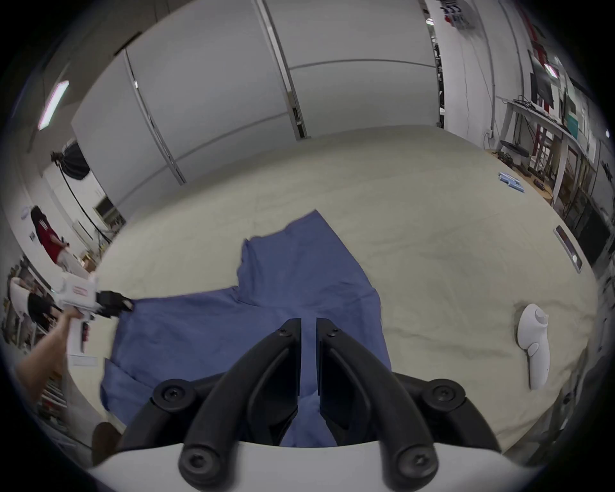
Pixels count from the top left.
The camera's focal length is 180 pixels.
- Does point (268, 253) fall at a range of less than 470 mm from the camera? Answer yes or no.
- Yes
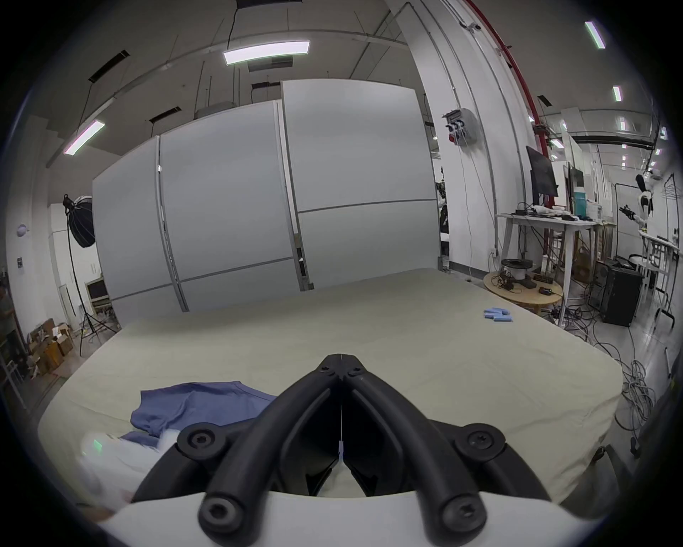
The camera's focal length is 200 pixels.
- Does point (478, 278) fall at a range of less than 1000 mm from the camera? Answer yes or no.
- No
